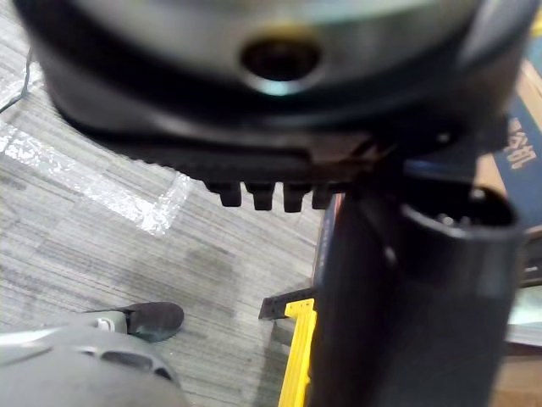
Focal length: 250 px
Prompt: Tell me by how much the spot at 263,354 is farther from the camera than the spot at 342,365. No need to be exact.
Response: 58 centimetres

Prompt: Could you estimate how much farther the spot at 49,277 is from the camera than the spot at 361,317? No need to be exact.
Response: 43 centimetres

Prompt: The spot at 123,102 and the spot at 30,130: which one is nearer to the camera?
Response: the spot at 123,102

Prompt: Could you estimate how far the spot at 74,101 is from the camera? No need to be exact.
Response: 5 centimetres

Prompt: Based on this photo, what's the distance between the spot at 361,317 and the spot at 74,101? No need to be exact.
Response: 7 centimetres

